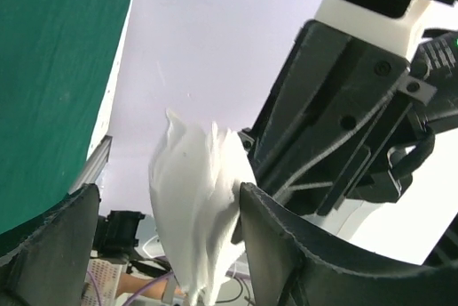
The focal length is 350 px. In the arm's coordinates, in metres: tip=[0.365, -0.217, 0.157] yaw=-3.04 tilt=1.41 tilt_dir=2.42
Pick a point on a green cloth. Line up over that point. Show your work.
Green cloth: pixel (14, 0)
Where the gripper would land: left of the image
Gap right in the image ≈ 0.081 m
Gap up in the image ≈ -0.126 m
Image right, in the arm's axes = (cos(yaw), sin(yaw)) = (cos(-3.04), sin(-3.04)) = (-0.995, -0.101)
Image up, in the arm's axes = (-sin(yaw), cos(yaw)) = (0.101, -0.995)
Move = gap right · image right + gap up · image up = 0.081 · (-0.995, -0.101) + (-0.126) · (0.101, -0.995) = (-0.093, 0.117) m
Target = tip + move = (0.365, -0.217) + (-0.093, 0.117) = (0.272, -0.100) m
Length of the move = √((-0.093)² + 0.117²) = 0.149 m
Already lined up (within 0.02 m)? 0.149 ≥ 0.02, so no
